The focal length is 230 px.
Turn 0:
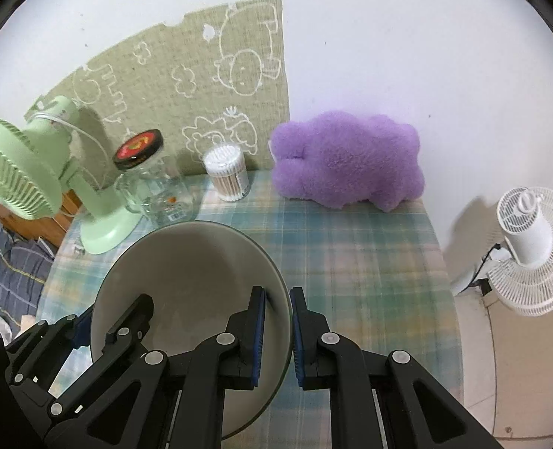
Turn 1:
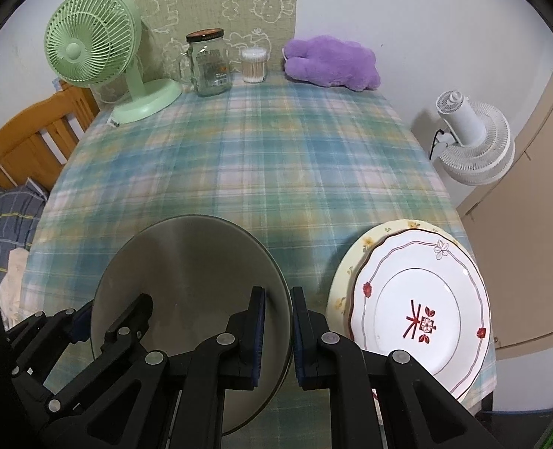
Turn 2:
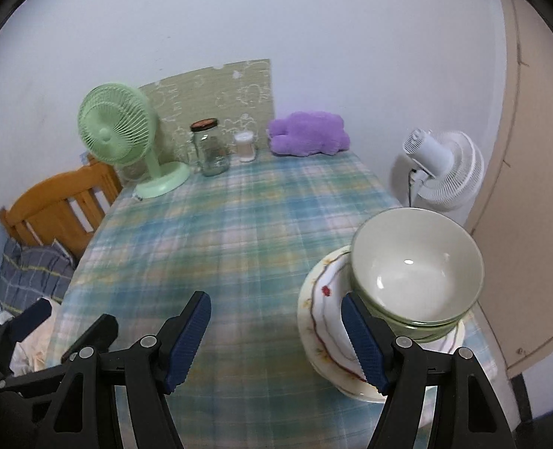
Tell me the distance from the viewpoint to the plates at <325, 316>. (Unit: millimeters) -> Maybe 220 millimetres.
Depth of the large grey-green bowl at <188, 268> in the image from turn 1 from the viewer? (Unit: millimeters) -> Somewhere near 148 millimetres.
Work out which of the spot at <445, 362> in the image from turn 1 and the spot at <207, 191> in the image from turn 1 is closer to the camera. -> The spot at <445, 362> in the image from turn 1.
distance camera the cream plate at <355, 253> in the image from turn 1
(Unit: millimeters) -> That's 197 millimetres.
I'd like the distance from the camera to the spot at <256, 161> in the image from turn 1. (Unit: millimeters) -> 305 millimetres.
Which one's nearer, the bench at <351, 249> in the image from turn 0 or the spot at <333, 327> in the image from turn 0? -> The closer one is the spot at <333, 327> in the image from turn 0.
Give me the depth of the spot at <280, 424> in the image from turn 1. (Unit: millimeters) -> I'd estimate 148 millimetres.
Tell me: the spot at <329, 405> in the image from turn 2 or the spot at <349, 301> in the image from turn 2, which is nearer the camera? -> It looks like the spot at <349, 301> in the image from turn 2 is nearer.
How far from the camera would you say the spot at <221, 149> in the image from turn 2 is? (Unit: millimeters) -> 546 millimetres.
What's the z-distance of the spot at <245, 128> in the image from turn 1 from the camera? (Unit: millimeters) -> I'd estimate 345 millimetres.
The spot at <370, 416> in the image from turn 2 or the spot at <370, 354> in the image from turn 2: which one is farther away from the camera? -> The spot at <370, 416> in the image from turn 2 is further away.
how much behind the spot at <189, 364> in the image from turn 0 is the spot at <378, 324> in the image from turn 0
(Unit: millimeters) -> Close to 157 millimetres.
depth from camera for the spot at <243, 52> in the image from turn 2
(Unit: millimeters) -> About 490 millimetres.
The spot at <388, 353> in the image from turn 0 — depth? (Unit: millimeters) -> I'd estimate 197 millimetres.
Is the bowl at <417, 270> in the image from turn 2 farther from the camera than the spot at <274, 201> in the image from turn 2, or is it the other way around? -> That's the spot at <274, 201> in the image from turn 2.
